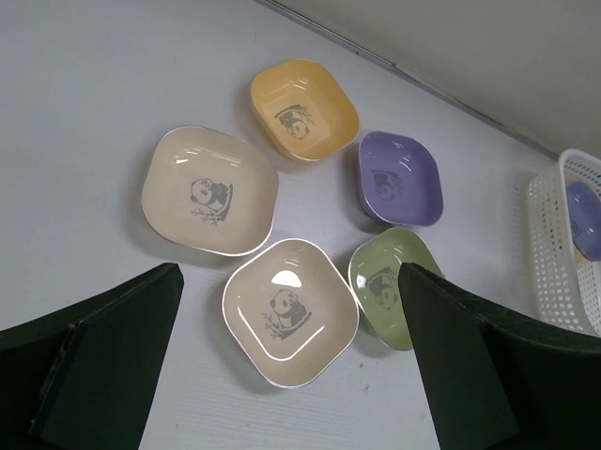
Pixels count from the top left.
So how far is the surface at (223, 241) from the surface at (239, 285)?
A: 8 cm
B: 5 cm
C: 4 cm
B

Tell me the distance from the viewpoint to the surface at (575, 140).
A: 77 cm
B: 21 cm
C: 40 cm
A

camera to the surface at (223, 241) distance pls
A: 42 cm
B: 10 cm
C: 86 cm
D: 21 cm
A

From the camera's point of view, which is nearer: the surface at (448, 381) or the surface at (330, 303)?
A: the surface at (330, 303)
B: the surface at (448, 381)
B

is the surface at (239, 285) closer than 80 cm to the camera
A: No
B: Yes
B

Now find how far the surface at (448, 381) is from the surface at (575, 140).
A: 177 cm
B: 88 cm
B

